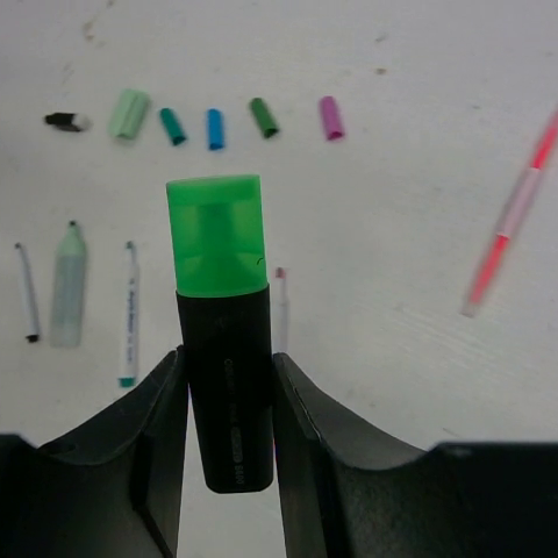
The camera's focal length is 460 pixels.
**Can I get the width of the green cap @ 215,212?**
Approximately 2.5 centimetres.

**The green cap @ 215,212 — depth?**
Approximately 12.1 centimetres.

